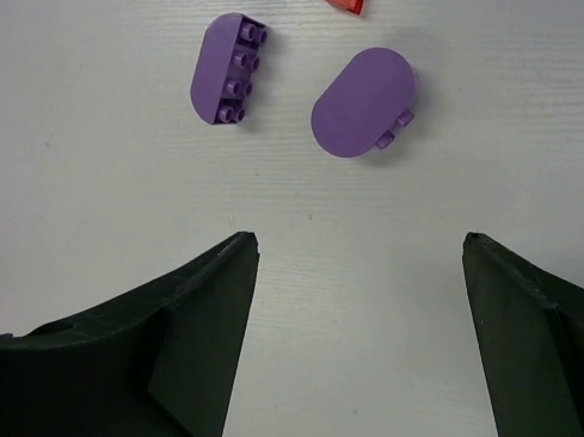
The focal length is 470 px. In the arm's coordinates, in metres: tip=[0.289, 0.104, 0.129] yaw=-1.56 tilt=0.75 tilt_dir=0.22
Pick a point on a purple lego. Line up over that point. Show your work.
Purple lego: at (233, 38)
Going straight down, the gripper lands at: (404, 186)
Gap right in the image: about -0.090 m
Gap up in the image: about 0.084 m
Image right, in the arm's axes = (cos(yaw), sin(yaw)) = (cos(-1.56), sin(-1.56)) = (0.011, -1.000)
Image up, in the arm's axes = (-sin(yaw), cos(yaw)) = (1.000, 0.011)
Move = gap right * image right + gap up * image up = -0.090 * (0.011, -1.000) + 0.084 * (1.000, 0.011) = (0.083, 0.091) m
Goal = tip + move = (0.289, 0.104) + (0.083, 0.091) = (0.372, 0.195) m
Distance to move = sqrt(0.083^2 + 0.091^2) = 0.123 m
Lined up before the move (within 0.02 m)? 0.123 >= 0.02, so no
